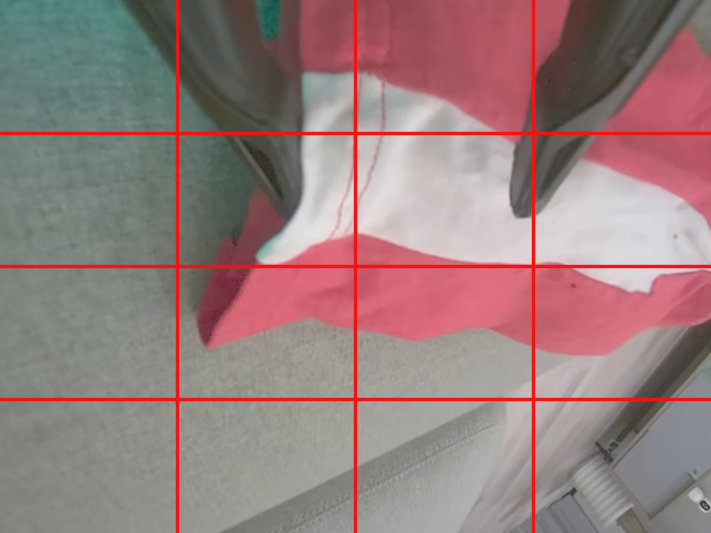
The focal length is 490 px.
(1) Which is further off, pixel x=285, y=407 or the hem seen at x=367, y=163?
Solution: Farther: pixel x=285, y=407
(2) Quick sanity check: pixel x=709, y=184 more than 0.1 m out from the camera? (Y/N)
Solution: Y
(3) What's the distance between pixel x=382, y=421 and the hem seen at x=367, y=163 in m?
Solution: About 0.202 m.
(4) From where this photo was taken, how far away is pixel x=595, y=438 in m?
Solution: Its depth is about 2.791 m.
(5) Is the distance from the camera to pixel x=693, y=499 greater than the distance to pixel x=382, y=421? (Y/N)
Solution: Y
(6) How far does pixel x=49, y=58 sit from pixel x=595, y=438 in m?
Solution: I'd say 3.249 m.
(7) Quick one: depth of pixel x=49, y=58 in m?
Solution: 0.095 m.
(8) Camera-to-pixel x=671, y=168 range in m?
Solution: Around 0.146 m.
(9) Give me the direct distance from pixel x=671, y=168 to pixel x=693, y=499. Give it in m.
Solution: It's about 3.410 m.
